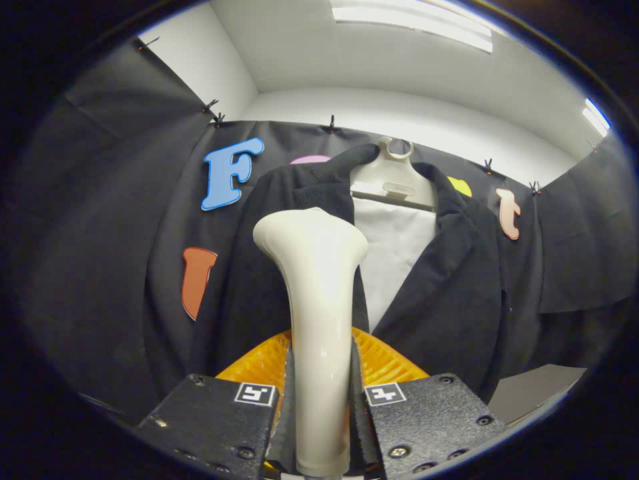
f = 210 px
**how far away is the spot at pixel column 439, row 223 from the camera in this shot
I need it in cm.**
23.4 centimetres

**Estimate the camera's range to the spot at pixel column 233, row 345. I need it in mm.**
193 millimetres

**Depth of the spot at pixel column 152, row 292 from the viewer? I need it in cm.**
60.3 centimetres

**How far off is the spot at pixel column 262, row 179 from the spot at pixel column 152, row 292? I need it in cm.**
71.3 centimetres

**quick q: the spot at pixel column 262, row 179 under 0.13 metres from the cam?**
no

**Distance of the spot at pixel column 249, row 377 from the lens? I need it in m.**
0.073 metres

